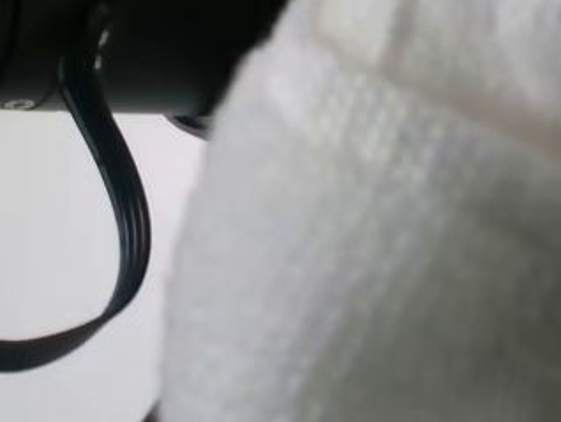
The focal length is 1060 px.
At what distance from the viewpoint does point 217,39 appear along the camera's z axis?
194mm

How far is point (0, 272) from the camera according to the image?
55.0 centimetres

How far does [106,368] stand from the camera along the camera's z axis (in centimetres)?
46.1

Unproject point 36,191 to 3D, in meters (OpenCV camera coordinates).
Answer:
(-0.120, -0.009, 0.517)

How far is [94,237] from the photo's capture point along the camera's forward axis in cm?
47.2

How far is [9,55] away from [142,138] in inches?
10.43

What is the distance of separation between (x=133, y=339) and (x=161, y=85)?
261 mm

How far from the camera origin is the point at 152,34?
187 mm

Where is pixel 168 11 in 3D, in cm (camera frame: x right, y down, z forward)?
(-2.0, -3.5, 18.6)

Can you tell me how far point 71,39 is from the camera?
0.180 m

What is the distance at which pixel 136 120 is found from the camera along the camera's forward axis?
0.443 m

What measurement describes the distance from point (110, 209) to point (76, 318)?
0.190 feet

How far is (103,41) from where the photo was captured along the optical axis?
0.593 feet

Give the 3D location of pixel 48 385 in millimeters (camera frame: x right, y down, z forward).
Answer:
(-110, 83, 505)

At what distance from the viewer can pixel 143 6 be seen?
18.3 cm
